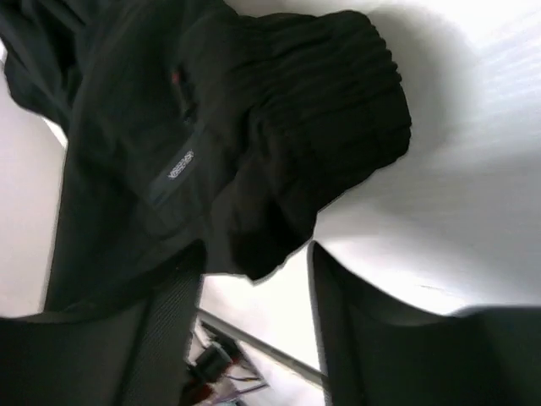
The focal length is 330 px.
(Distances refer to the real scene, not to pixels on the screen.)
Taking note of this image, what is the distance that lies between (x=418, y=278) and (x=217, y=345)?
529 millimetres

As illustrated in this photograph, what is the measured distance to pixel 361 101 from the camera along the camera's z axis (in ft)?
0.364

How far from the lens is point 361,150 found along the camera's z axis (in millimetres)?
115

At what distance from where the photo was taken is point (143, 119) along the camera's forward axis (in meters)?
0.181

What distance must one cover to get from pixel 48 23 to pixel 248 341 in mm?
453

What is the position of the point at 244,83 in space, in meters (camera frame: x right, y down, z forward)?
(-0.009, -0.045, 0.119)

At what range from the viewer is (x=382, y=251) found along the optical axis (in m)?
0.176

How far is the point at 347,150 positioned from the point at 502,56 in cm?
5.0

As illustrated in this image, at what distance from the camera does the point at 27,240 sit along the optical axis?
73.0 centimetres

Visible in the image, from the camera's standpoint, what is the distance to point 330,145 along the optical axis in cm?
11.3

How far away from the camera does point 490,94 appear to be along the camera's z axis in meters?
0.100

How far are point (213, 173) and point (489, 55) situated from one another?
10.5cm

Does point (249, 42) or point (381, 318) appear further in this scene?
point (249, 42)

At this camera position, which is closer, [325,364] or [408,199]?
[325,364]

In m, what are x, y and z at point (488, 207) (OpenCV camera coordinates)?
(0.080, 0.000, 0.121)

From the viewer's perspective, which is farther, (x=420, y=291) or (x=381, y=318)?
(x=420, y=291)

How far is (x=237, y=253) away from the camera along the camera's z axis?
14.8 centimetres

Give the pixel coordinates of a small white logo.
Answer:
[180, 165]
